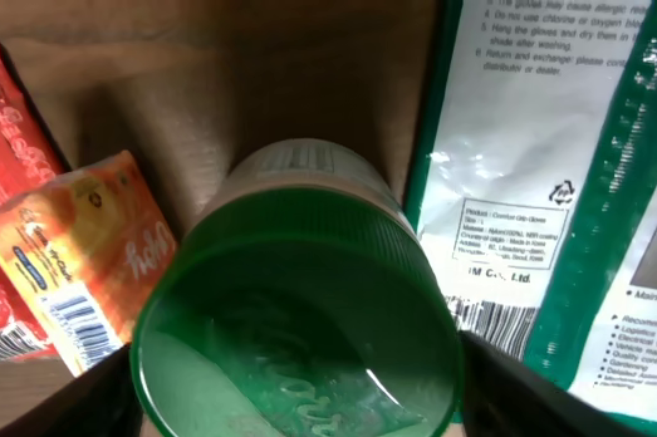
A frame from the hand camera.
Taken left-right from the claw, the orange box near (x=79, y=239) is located 58mm to the left.
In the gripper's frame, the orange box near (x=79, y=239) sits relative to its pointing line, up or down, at 21mm up.
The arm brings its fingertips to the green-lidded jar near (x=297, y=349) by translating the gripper 2mm to the right, 17mm up and 11mm back.
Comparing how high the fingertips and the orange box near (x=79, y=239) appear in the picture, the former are lower.
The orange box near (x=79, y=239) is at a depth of 112mm.
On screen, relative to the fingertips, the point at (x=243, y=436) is lower.
